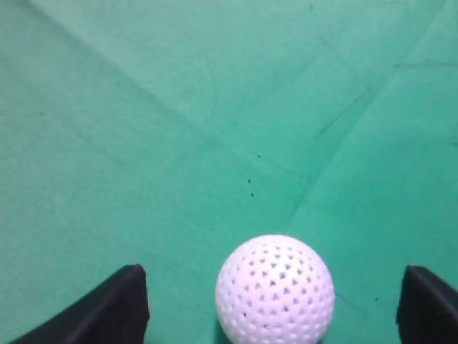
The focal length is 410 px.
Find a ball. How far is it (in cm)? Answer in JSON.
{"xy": [276, 297], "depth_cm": 12.4}
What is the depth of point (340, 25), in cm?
18.3
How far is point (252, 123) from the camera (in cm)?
17.3
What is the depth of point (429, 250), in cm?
17.2
